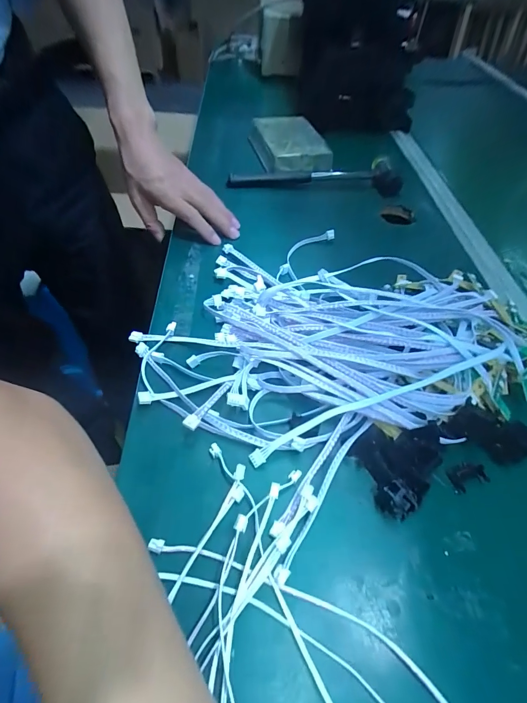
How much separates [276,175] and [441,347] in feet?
1.326

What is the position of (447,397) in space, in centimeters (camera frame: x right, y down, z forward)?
(15.1, 3.8, 28.9)

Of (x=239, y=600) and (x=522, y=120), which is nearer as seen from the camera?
(x=239, y=600)

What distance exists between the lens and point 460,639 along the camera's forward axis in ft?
0.722

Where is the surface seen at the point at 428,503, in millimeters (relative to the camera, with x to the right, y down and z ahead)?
(126, 117, 268)

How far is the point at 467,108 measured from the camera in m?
1.209

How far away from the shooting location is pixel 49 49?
1.431 ft

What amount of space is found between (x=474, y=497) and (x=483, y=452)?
40 millimetres

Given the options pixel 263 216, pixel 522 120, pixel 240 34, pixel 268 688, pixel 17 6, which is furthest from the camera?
pixel 522 120

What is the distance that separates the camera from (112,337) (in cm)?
68.6

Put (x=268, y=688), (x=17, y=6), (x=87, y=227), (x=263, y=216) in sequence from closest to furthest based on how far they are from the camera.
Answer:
(x=268, y=688)
(x=17, y=6)
(x=87, y=227)
(x=263, y=216)

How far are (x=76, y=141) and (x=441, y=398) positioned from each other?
56.4 cm

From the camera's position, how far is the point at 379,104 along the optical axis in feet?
2.311

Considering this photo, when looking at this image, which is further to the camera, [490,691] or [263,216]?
[263,216]

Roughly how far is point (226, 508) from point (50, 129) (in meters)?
0.497

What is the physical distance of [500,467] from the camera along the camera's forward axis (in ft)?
0.946

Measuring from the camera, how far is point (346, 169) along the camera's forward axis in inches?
22.17

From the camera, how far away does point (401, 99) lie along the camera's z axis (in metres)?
0.715

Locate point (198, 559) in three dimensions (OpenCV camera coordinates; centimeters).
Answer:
(-4.4, 14.0, 23.7)

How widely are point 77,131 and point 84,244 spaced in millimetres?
152

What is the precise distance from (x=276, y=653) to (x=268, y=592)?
0.101 feet

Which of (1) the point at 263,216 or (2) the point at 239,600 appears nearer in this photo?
(2) the point at 239,600

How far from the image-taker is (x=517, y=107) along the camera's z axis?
123.3cm
